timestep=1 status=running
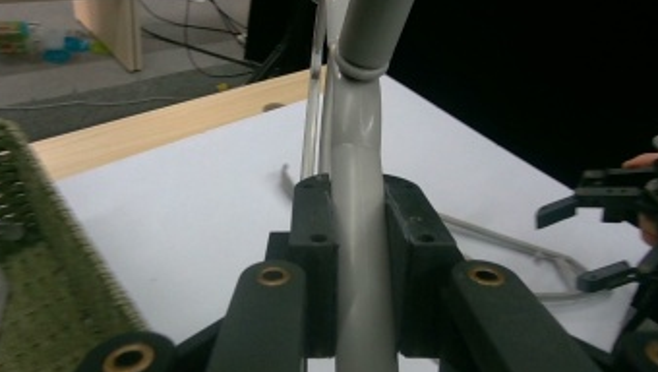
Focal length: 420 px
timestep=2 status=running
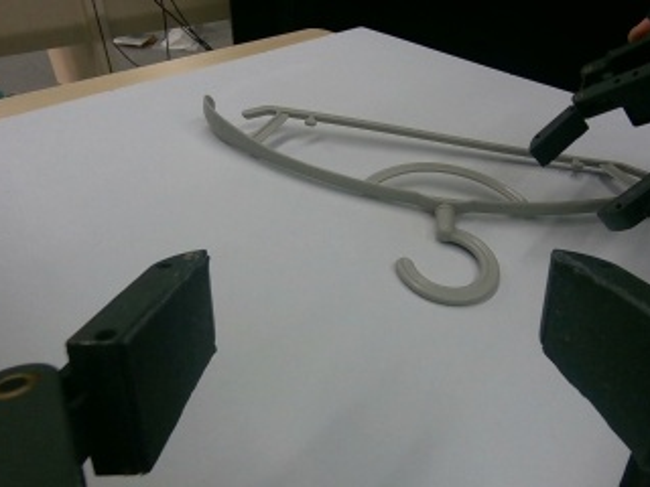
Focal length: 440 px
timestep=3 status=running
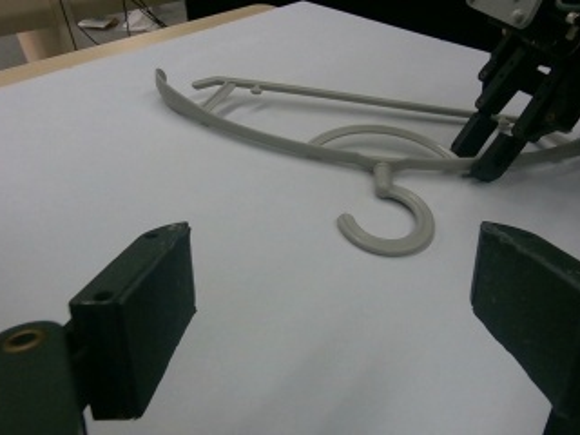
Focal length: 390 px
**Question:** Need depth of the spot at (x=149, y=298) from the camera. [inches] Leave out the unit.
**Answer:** 3.0

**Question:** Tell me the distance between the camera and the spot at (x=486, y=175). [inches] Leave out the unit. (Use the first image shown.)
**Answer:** 24.1

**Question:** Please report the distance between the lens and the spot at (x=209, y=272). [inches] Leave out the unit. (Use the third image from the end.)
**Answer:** 15.5

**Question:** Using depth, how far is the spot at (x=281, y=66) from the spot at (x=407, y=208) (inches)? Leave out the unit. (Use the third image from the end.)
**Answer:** 65.0

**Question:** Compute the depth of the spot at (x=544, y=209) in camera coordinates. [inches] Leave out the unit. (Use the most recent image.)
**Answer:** 11.2

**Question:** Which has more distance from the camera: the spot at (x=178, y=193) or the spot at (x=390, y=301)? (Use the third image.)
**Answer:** spot at (x=178, y=193)

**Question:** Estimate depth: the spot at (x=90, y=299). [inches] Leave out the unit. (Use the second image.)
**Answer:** 9.6

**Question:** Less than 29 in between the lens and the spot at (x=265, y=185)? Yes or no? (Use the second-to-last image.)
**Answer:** Yes.

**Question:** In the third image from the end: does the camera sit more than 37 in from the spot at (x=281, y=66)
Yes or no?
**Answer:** Yes.

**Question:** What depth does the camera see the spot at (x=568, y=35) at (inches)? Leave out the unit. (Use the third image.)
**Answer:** 9.3

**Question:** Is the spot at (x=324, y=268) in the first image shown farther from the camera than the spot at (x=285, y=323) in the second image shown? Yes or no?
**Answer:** No.

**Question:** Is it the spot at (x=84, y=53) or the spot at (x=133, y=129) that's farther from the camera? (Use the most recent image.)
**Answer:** spot at (x=84, y=53)

